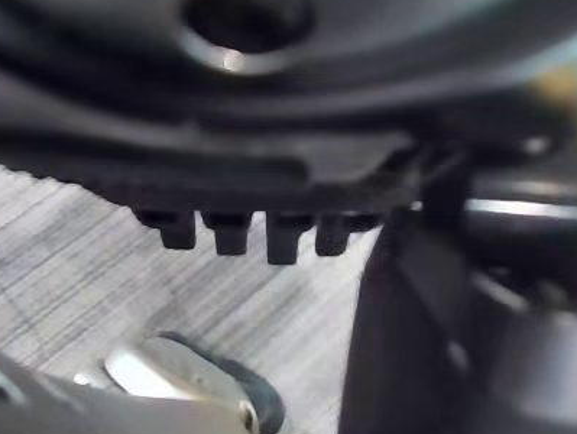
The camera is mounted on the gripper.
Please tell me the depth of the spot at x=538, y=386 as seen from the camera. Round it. 4 centimeters
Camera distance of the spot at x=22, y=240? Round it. 52 centimeters
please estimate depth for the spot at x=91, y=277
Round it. 54 centimeters
